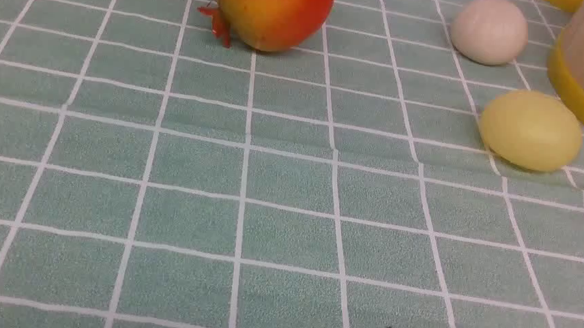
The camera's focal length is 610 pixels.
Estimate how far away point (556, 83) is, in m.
0.43
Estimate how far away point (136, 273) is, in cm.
26.2
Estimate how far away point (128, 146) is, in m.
0.32
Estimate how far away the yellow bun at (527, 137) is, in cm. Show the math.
Real size ≈ 4.2 cm
Endpoints: (516, 166), (545, 94)
Size in the image = √((545 - 516)² + (166 - 94)²) = 78 px
Depth = focal length × real size / size in the image = 610 × 4.2 / 78 = 32.8 cm
